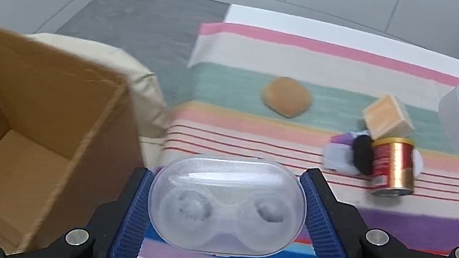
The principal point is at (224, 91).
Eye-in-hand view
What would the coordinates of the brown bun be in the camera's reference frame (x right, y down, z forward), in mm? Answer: (88, 3, 439)
